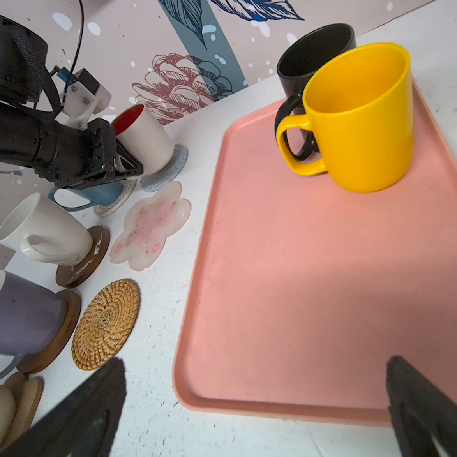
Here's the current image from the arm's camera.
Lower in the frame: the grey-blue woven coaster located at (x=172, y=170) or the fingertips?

the fingertips

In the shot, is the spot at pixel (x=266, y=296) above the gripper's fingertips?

yes

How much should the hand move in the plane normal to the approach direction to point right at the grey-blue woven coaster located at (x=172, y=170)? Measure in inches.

5.7 inches left, 2.0 inches down

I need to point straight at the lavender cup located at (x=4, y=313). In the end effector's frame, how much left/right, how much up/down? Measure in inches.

11.6 inches left, 5.7 inches down

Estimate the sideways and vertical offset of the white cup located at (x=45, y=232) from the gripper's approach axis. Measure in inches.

11.7 inches left, 3.8 inches down

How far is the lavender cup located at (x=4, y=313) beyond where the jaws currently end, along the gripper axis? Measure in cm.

17.2 centimetres

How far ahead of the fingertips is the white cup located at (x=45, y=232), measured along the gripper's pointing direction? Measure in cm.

26.9 centimetres

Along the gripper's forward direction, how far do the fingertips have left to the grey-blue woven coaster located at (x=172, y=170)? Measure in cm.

39.7 centimetres

